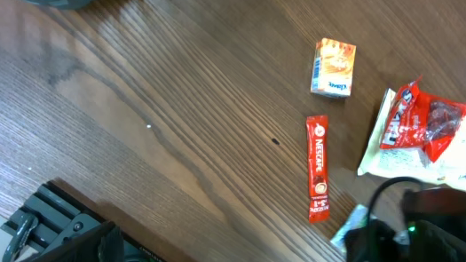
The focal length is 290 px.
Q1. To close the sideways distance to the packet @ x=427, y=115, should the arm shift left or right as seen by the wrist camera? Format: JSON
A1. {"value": "right"}

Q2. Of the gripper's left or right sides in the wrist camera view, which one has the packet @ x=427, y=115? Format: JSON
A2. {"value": "right"}

